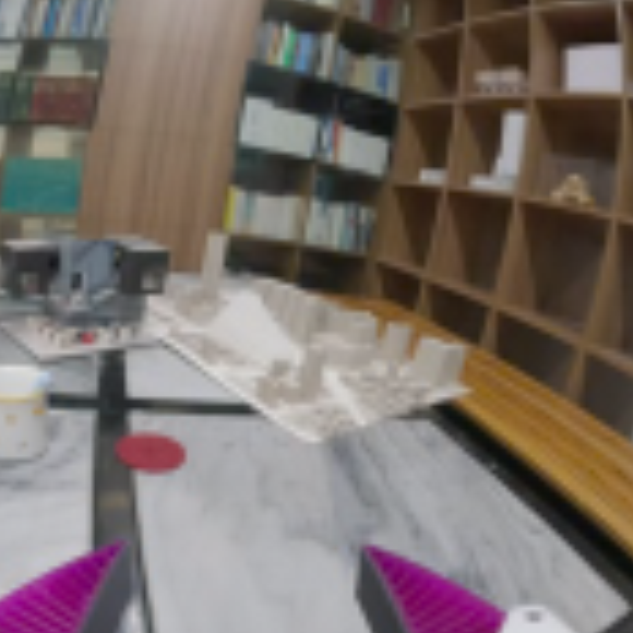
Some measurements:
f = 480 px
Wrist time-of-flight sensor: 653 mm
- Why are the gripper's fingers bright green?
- They aren't green; the gripper's fingers are magenta and dark grey.
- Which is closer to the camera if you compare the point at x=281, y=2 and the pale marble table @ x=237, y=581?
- It looks like the pale marble table @ x=237, y=581 is nearer.
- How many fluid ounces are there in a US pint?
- 16 US fluid ounces
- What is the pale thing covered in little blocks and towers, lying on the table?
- It looks like an architectural model of a site with buildings.
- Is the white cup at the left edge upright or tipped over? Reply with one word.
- Upright
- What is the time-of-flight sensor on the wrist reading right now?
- The wrist time-of-flight sensor reads 653 mm.
